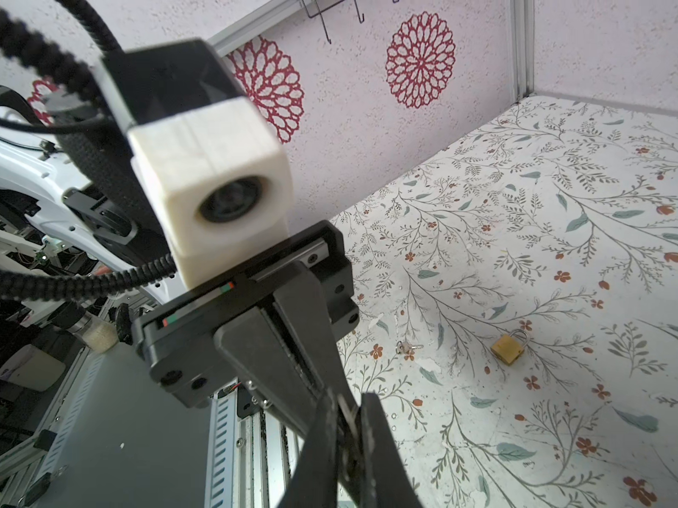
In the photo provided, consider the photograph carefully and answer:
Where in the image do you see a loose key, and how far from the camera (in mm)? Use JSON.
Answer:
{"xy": [407, 348], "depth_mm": 372}

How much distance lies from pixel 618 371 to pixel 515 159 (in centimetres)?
37.9

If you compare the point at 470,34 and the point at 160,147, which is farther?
the point at 470,34

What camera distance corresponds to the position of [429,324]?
0.381 meters

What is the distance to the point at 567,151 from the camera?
18.55 inches

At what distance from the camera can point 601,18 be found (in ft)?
1.581

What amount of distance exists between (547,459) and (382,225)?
0.401 metres

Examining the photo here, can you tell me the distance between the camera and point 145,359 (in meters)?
0.111

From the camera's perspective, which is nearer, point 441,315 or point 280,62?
point 441,315

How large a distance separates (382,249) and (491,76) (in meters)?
0.522

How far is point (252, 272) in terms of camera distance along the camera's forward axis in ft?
0.442

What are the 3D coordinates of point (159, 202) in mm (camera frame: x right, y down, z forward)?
(-43, -12, 70)

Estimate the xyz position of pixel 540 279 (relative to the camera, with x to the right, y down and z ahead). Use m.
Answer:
(0.257, 0.030, 0.351)

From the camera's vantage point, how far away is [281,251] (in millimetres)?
141

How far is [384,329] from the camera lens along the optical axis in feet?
1.334

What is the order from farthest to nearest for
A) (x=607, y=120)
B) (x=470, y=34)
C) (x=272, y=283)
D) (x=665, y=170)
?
(x=470, y=34) > (x=607, y=120) > (x=665, y=170) > (x=272, y=283)

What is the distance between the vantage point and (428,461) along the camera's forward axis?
285 mm

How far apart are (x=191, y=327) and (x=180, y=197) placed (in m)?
0.061
